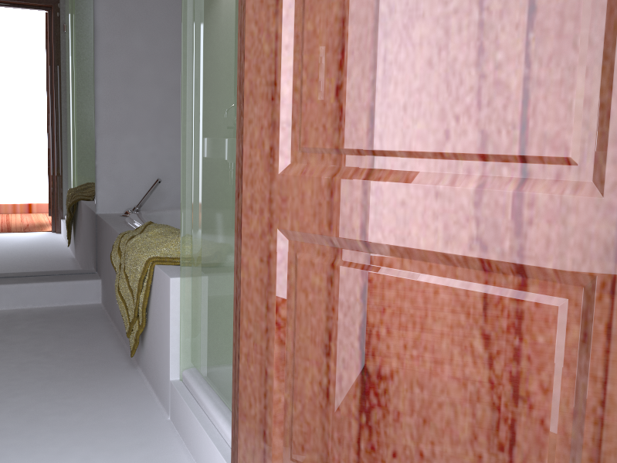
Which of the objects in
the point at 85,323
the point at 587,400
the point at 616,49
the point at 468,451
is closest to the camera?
the point at 616,49

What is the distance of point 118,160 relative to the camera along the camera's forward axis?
3.70 metres

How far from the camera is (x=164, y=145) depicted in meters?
3.79

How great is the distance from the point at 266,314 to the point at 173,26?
9.63 ft

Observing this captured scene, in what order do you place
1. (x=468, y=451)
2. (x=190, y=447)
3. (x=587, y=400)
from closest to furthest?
(x=587, y=400) → (x=468, y=451) → (x=190, y=447)

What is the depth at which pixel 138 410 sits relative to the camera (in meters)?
2.21

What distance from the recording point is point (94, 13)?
140 inches

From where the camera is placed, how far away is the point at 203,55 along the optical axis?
1.90 m

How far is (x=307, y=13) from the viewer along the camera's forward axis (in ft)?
3.44

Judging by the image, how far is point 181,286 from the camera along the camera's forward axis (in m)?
2.09

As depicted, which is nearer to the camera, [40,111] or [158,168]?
[40,111]

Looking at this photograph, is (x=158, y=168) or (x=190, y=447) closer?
(x=190, y=447)

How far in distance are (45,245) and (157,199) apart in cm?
63

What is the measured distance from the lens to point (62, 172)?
11.7ft

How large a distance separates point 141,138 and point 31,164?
586mm

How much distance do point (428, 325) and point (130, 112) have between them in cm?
306

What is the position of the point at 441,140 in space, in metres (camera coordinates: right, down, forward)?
(0.18, -0.12, 0.91)

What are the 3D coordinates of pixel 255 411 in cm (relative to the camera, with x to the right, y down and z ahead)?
(-9, 31, 119)

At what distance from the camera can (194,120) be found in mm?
2007

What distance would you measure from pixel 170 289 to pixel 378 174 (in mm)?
1255

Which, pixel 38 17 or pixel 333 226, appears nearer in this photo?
pixel 333 226

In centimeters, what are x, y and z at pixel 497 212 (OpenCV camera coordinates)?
(24, -2, 87)

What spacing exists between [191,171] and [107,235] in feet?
4.66
